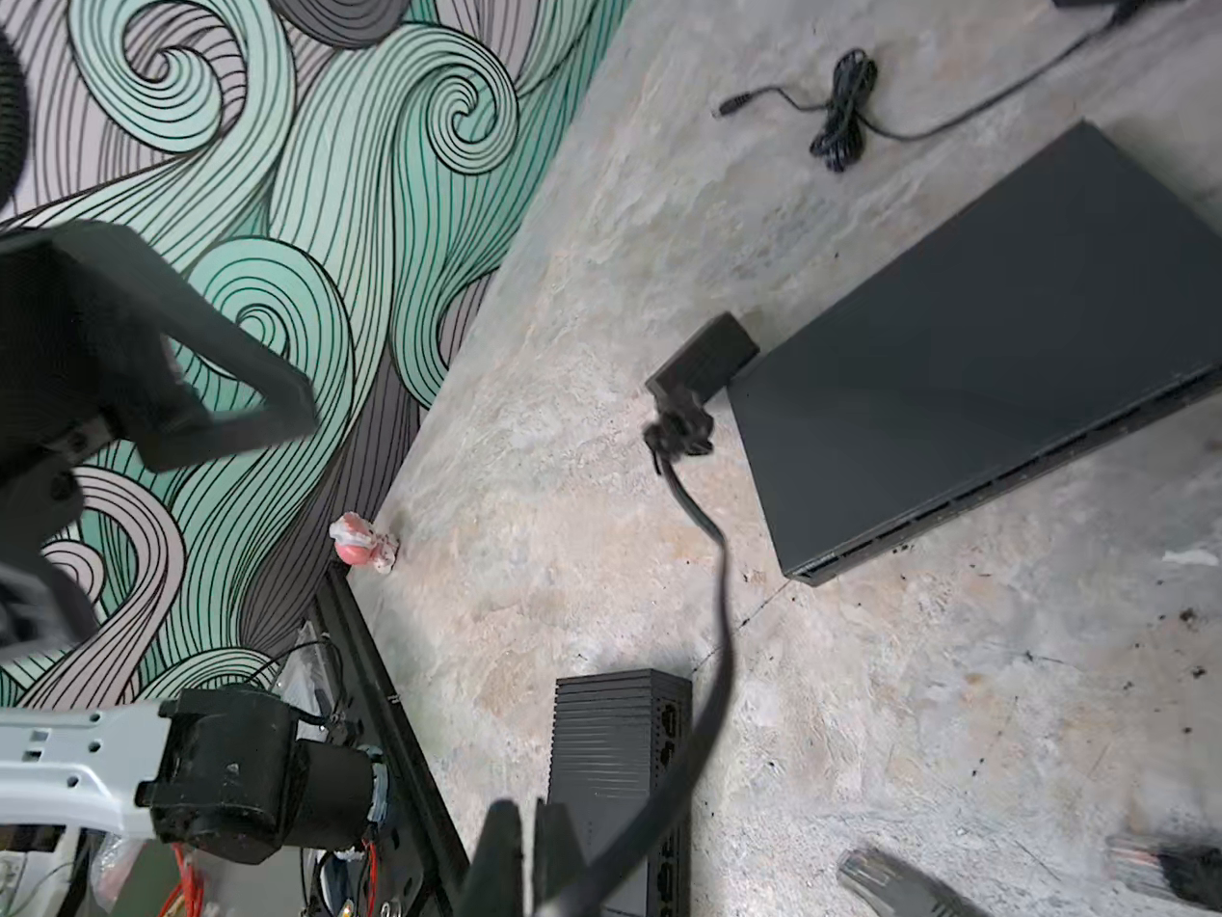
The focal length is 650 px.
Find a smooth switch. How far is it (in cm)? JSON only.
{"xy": [1006, 345], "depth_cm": 22.7}
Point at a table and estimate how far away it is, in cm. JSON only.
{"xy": [977, 745], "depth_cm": 21.2}
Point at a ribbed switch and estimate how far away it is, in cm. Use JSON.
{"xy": [611, 745], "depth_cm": 29.6}
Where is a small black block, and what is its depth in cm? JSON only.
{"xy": [703, 358], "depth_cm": 32.7}
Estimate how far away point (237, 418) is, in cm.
16.8
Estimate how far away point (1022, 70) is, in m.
0.29
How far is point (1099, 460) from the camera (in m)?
0.21
